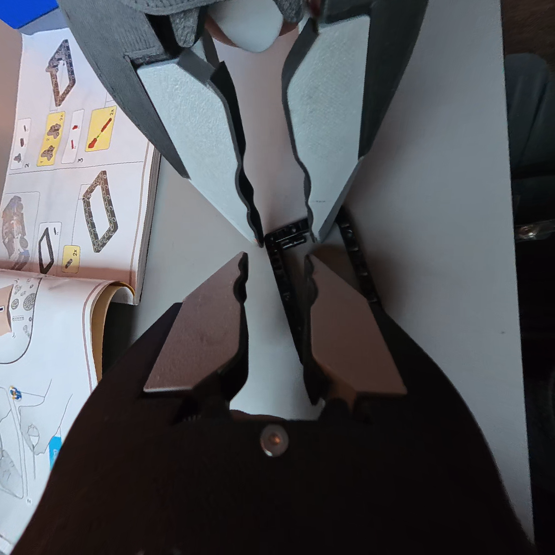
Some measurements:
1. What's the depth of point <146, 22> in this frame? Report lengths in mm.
It's roughly 64 millimetres from the lens.
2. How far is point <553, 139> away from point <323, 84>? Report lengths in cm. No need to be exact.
Straight line: 27 centimetres.
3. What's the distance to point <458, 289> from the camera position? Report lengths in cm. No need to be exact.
Estimated at 13 centimetres.
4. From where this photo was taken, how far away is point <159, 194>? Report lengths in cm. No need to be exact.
20 centimetres.
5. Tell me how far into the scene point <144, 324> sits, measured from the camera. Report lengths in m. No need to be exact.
Maybe 0.19 metres.
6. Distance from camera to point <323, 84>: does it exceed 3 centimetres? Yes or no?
Yes
